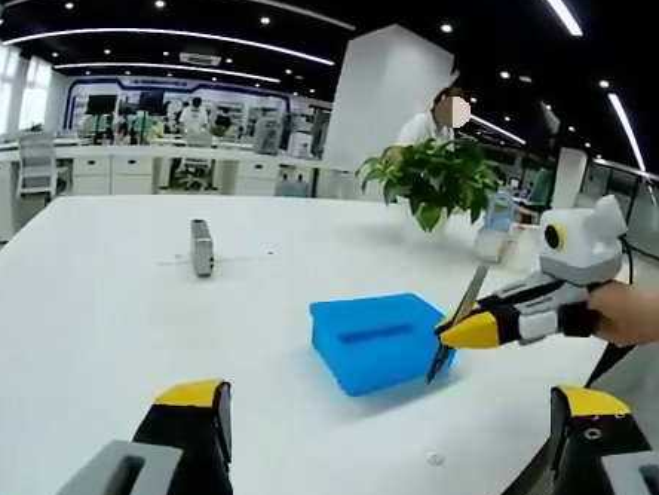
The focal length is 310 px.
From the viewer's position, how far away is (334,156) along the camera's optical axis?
375.1cm

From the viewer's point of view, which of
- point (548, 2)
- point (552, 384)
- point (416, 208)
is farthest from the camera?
point (548, 2)

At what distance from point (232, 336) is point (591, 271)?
395mm

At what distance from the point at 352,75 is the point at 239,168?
190.6 centimetres

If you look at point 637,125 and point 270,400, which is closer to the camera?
point 270,400

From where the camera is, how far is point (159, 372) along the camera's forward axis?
288 millimetres

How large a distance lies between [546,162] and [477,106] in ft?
11.179

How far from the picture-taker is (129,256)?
52.4cm

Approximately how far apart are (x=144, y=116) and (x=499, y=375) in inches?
230.12

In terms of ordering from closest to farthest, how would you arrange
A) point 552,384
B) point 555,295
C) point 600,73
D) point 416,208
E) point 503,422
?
point 555,295 < point 503,422 < point 552,384 < point 416,208 < point 600,73

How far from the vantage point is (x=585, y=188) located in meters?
4.147

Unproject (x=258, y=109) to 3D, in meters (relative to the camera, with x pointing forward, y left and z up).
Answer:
(5.639, 1.487, 2.649)

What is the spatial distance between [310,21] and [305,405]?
4.641 metres

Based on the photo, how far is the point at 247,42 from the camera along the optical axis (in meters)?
4.126

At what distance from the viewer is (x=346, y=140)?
352.4 centimetres

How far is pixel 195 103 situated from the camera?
4978mm

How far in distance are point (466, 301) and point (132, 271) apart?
52.3 cm

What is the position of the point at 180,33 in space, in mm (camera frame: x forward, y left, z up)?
(3605, 2515, 3151)

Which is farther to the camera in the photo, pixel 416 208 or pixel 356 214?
pixel 356 214

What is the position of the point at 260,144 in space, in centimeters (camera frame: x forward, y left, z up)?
(335.3, 81.4, 112.9)

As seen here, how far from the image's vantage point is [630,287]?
176mm

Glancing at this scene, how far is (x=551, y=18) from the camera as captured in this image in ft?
5.692

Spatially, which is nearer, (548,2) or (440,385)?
(440,385)
